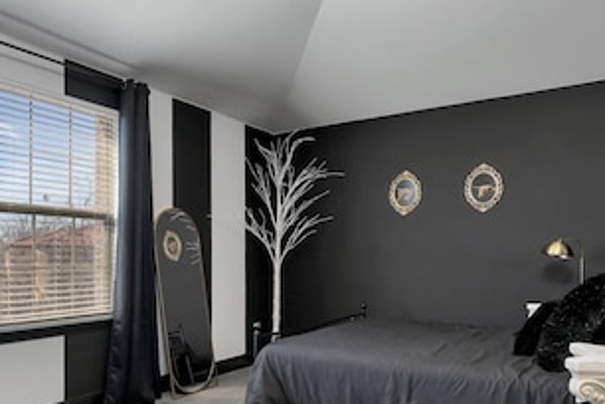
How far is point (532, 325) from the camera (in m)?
2.896
